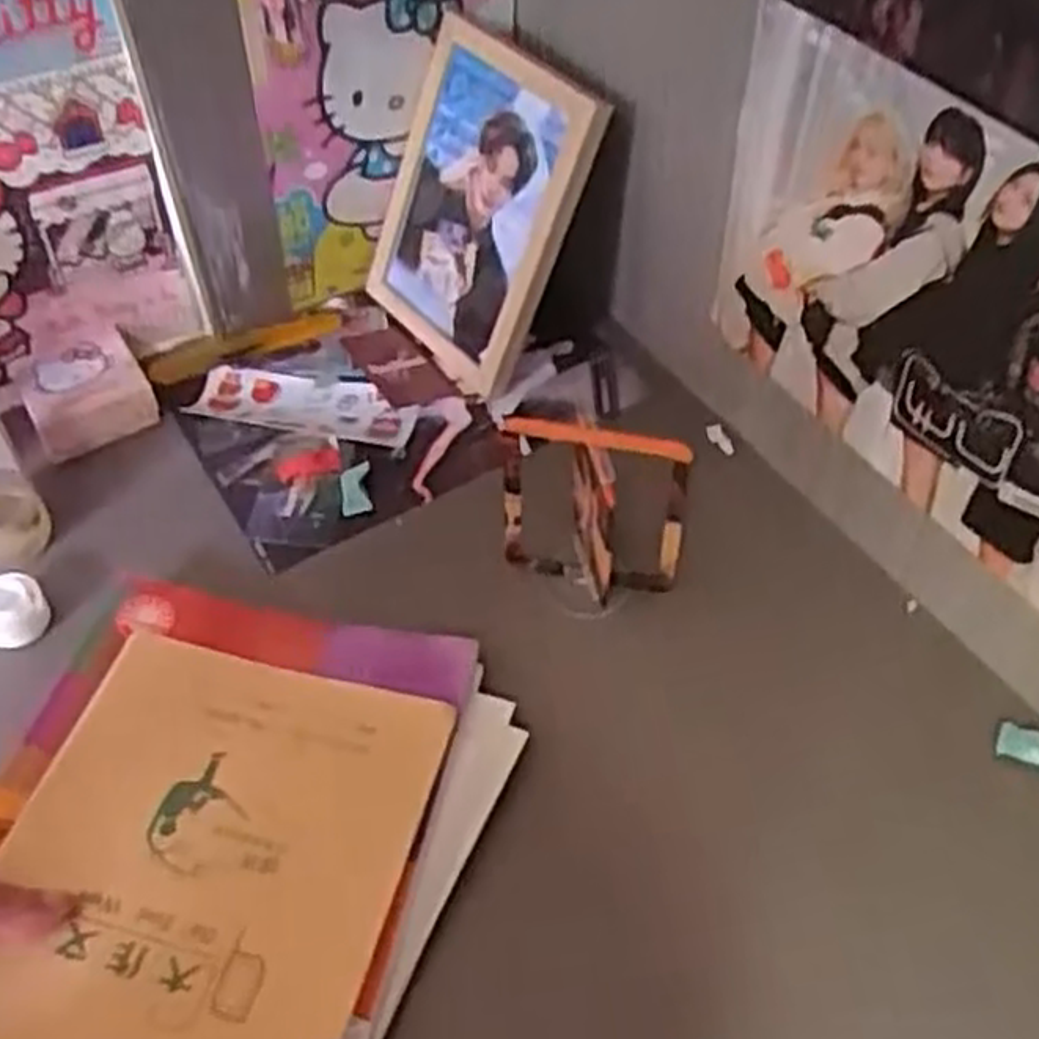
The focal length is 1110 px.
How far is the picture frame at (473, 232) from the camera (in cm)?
69.9
